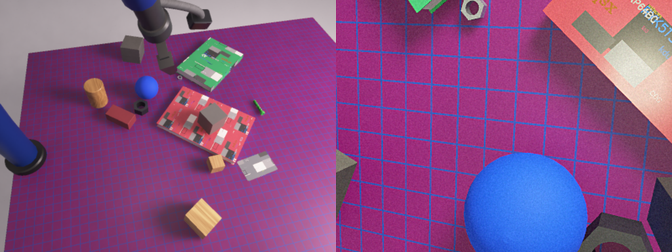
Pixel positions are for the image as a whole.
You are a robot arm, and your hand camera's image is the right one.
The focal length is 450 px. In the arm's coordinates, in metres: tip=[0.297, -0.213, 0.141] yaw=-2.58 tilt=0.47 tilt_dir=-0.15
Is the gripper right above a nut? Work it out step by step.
Nut: at (467, 5)
Spot straight below the gripper: (569, 104)
Offset right in the image: about -0.061 m
Offset up in the image: about 0.057 m
Image right, in the arm's axes = (cos(yaw), sin(yaw)) = (cos(-2.58), sin(-2.58)) = (-0.846, -0.533)
Image up, in the arm's axes = (-sin(yaw), cos(yaw)) = (0.533, -0.846)
Move = offset right * image right + offset up * image up = -0.061 * (-0.846, -0.533) + 0.057 * (0.533, -0.846) = (0.082, -0.016) m
Target = tip + move = (0.297, -0.213) + (0.082, -0.016) = (0.379, -0.229) m
Length of the move = sqrt(0.082^2 + (-0.016)^2) = 0.084 m
Lined up (within 0.02 m)? 0.084 >= 0.02, so no
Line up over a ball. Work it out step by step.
Ball: at (525, 215)
Spot straight below the gripper: (569, 104)
Offset right in the image: about -0.008 m
Offset up in the image: about -0.045 m
Image right, in the arm's axes = (cos(yaw), sin(yaw)) = (cos(-2.58), sin(-2.58)) = (-0.846, -0.533)
Image up, in the arm's axes = (-sin(yaw), cos(yaw)) = (0.533, -0.846)
Move = offset right * image right + offset up * image up = -0.008 * (-0.846, -0.533) + (-0.045) * (0.533, -0.846) = (-0.017, 0.042) m
Target = tip + move = (0.297, -0.213) + (-0.017, 0.042) = (0.280, -0.171) m
Length of the move = sqrt((-0.017)^2 + 0.042^2) = 0.045 m
Already lined up (within 0.02 m)? 0.045 >= 0.02, so no
